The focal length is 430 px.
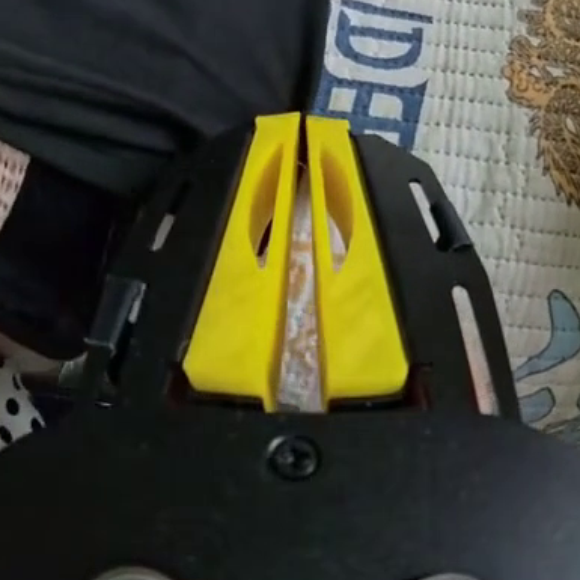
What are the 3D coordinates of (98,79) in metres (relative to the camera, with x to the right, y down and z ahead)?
(-0.088, -0.088, 0.164)

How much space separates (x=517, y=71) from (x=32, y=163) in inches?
9.53

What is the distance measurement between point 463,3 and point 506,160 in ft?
0.28

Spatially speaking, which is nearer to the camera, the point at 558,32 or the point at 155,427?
the point at 155,427

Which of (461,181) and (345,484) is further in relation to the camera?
(461,181)

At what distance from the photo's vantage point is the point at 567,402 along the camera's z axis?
19.9cm

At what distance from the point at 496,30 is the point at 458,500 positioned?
21.1 cm

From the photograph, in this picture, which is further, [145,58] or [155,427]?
[145,58]

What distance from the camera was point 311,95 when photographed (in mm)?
175

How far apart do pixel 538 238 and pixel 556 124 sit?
0.186ft

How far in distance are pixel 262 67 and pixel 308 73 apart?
0.02 meters

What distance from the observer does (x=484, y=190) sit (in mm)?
175

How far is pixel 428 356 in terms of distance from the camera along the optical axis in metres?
0.07

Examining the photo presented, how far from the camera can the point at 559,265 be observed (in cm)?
17.5

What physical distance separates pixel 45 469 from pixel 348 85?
183mm

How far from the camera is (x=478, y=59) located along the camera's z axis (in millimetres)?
173

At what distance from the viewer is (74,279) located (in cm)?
19.6

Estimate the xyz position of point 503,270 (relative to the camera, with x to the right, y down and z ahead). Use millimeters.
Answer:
(93, -4, 175)

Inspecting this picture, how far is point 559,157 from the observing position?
6.65 inches

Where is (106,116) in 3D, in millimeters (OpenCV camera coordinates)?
(-83, -71, 168)

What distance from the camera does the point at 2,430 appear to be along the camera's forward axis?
326mm
